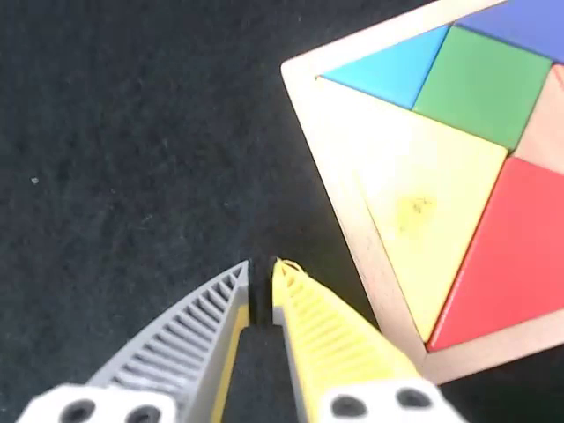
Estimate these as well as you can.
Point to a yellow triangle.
x=432, y=203
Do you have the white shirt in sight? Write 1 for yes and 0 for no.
0
